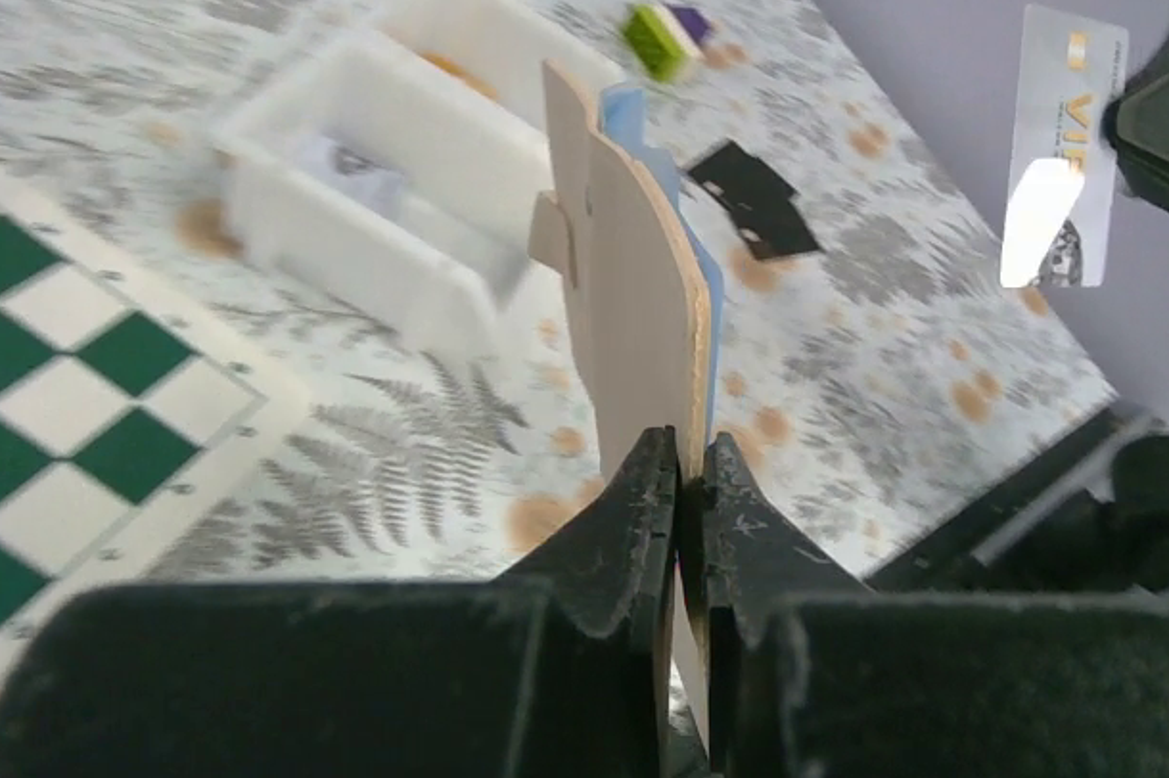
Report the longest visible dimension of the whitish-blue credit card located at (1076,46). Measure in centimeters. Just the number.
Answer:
8.4
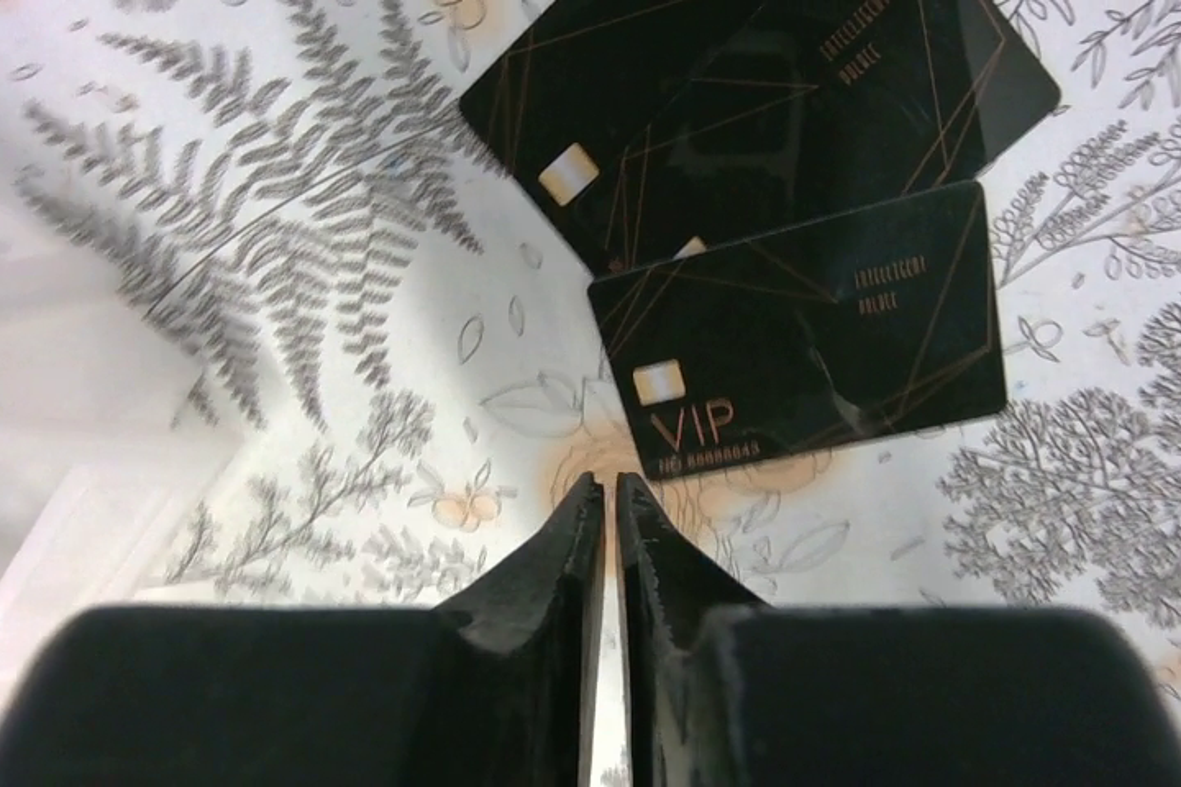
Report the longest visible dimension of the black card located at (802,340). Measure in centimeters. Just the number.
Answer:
8.5
